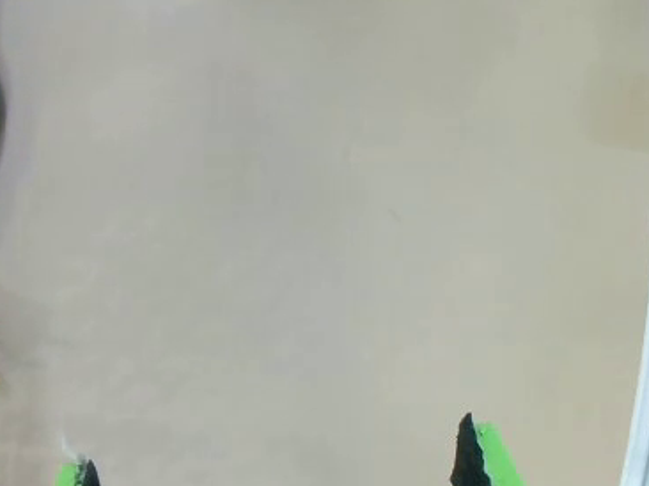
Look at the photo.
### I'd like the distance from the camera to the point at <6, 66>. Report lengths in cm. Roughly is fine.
Roughly 28 centimetres.

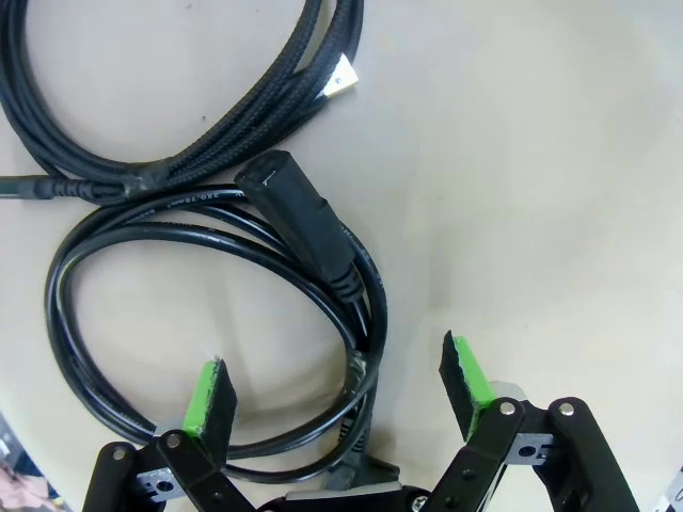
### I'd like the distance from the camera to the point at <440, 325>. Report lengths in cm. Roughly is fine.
Roughly 17 centimetres.

